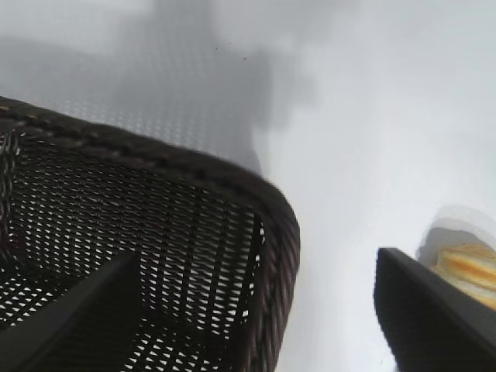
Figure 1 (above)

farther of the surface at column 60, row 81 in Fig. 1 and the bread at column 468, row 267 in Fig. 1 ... the surface at column 60, row 81 in Fig. 1
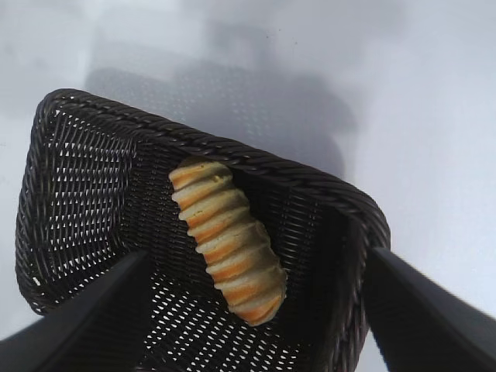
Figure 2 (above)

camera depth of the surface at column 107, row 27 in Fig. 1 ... 14.2 in
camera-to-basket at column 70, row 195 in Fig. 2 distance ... 15.7 in
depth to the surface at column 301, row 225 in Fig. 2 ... 13.8 in
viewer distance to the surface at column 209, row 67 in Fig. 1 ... 13.4 in
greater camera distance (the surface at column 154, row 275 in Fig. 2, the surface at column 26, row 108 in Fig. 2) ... the surface at column 26, row 108 in Fig. 2
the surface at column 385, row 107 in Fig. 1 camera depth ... 12.2 in
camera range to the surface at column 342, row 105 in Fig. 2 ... 12.9 in
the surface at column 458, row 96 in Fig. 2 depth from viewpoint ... 11.7 in
